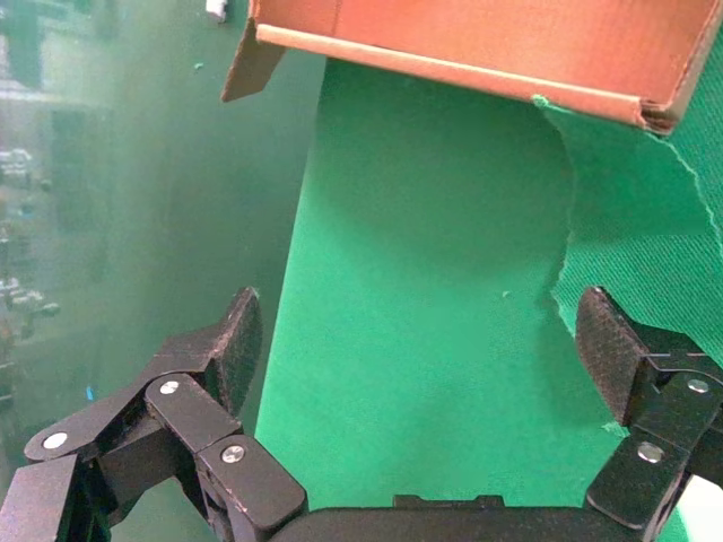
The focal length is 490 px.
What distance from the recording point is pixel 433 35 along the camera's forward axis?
8.93 inches

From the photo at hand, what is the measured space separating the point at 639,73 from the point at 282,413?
297 mm

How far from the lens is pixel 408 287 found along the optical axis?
0.27 m

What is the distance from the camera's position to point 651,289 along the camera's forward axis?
19.0cm

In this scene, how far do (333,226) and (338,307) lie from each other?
4.9cm

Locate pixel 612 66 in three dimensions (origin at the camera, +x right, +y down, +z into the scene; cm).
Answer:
(9.6, -7.8, 18.2)

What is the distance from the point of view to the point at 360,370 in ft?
0.98

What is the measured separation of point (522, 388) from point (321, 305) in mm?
132

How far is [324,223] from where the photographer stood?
0.964 feet

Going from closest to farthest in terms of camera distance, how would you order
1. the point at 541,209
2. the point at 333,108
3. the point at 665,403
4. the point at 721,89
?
the point at 665,403
the point at 721,89
the point at 541,209
the point at 333,108

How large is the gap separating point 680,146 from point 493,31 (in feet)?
0.30

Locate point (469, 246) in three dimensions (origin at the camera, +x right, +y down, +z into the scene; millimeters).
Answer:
(53, -12, 238)

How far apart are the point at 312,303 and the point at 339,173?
85 millimetres

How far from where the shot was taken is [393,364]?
28.1cm

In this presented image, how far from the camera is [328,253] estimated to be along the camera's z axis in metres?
0.30

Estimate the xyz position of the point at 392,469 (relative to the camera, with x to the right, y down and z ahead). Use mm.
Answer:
(19, 121, 297)

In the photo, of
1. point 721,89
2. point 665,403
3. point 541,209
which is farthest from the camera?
point 541,209

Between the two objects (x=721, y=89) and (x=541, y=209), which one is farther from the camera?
(x=541, y=209)

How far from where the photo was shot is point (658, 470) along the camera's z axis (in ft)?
0.25

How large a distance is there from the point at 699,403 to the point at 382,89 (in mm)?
206

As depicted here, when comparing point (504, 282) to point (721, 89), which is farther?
point (504, 282)

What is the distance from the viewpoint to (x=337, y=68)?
0.27m

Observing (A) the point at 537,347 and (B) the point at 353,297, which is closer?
(A) the point at 537,347
